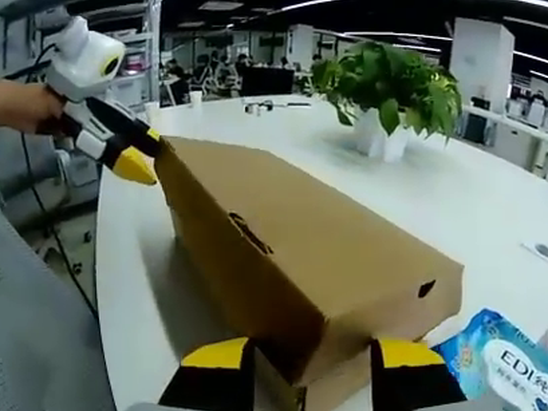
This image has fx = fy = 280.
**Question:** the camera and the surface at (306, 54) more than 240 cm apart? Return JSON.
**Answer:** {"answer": true}

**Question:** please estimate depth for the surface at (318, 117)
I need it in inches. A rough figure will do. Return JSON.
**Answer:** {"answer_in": 43}

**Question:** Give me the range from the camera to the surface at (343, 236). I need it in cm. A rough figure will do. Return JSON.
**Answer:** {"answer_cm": 15}

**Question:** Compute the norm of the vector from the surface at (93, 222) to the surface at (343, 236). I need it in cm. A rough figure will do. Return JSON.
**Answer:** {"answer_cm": 215}

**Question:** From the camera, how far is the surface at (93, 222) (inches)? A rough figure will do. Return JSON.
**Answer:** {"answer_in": 70}

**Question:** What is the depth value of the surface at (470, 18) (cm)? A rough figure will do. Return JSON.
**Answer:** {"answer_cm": 352}

